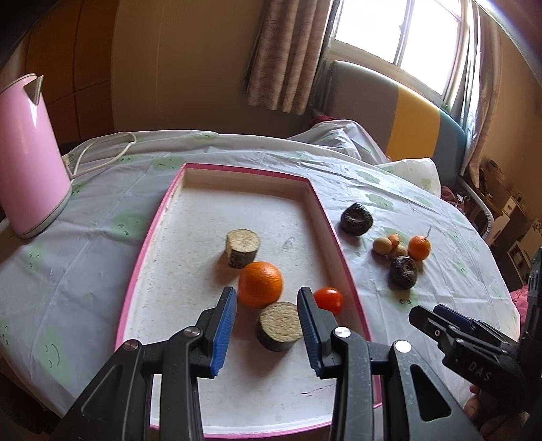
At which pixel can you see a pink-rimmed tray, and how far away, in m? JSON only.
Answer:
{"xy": [149, 234], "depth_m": 0.171}

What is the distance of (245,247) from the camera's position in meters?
0.187

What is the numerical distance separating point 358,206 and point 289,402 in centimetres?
25.6

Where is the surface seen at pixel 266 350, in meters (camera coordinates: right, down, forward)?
(0.000, 0.091, 0.149)

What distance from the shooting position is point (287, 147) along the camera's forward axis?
0.424 meters

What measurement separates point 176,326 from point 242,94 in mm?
1249

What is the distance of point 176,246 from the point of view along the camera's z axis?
0.202 m

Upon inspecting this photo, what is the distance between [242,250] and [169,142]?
31.4 centimetres

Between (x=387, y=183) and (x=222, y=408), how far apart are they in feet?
1.731

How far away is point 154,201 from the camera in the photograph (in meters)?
0.247

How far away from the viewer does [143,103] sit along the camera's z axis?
1.038 meters

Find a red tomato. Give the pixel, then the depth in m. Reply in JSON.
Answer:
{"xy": [328, 299], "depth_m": 0.167}

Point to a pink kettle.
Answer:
[27,159]

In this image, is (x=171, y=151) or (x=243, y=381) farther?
(x=171, y=151)

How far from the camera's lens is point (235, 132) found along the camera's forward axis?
3.899ft

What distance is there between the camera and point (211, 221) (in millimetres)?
238

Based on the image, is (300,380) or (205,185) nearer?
(300,380)

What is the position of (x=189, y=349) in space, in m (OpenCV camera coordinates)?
(-0.029, 0.042, 0.066)

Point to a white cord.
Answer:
[102, 153]

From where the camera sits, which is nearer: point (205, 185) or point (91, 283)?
point (91, 283)

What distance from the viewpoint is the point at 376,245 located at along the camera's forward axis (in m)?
0.255
